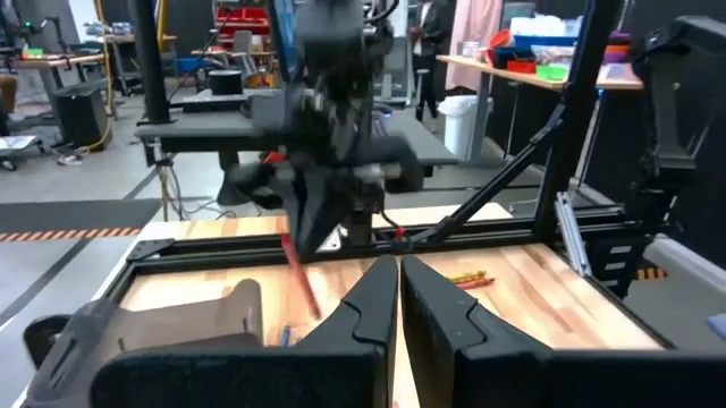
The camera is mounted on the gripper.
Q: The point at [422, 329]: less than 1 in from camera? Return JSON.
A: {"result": false}
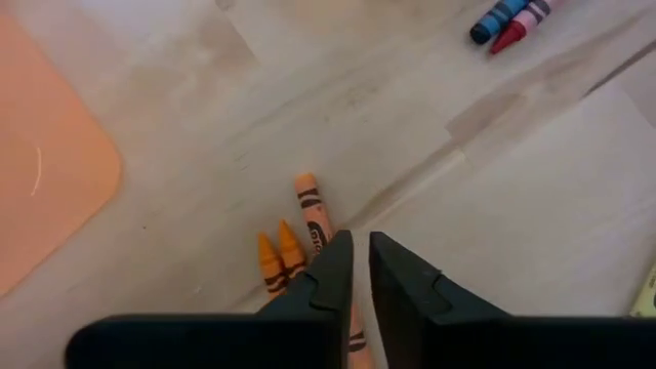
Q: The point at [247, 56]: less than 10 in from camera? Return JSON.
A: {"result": true}
